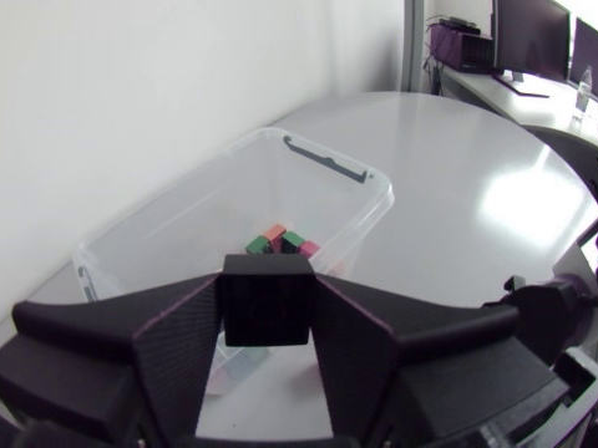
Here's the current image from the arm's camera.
Check which of the spot at pixel (327, 255) and the container @ (351, 186) is farther from the camera.

the container @ (351, 186)

Check which of the dark brick @ (267, 294) and the spot at pixel (412, 357) is farther from the camera.

the dark brick @ (267, 294)

Check which of the spot at pixel (488, 74) and the spot at pixel (33, 105) is farther from the camera.

the spot at pixel (488, 74)

Check which of the spot at pixel (278, 172) and the spot at pixel (275, 36) is farther from the camera.

the spot at pixel (275, 36)

Would the spot at pixel (452, 176) be more than 80 cm from the camera in this shot? Return a boolean.

false

distance from the container @ (351, 186) to the dark brick @ (267, 294)?

22.6 cm

